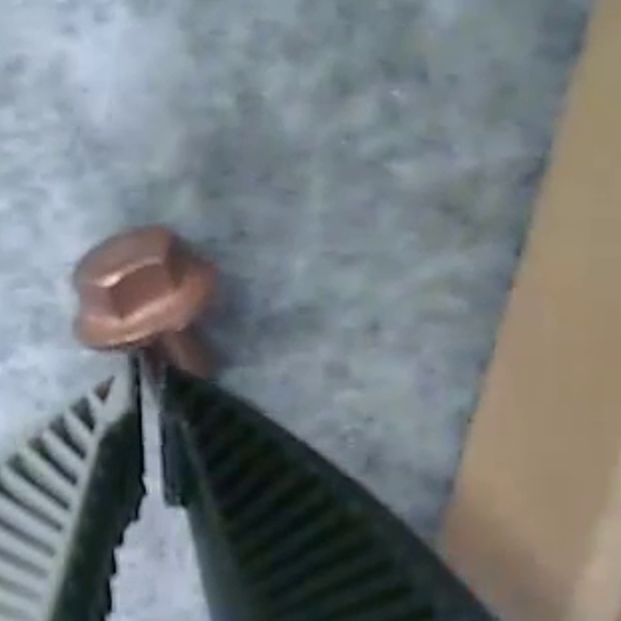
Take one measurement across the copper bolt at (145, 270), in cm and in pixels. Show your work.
Actual size: about 1.5 cm
Opposite edges: (140, 348), (148, 226)
Size in pixels = sqrt((148 - 140)^2 + (348 - 226)^2) = 122 px
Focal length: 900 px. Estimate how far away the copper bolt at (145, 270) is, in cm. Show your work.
Depth = focal length * actual size / size in pixels = 900 * 1.5 / 122 = 11.1 cm
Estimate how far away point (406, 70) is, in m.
0.12
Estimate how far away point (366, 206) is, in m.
0.13
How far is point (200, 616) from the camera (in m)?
0.15
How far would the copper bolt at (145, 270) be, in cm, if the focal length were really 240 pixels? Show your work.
Depth = focal length * actual size / size in pixels = 240 * 1.5 / 122 = 3.0 cm
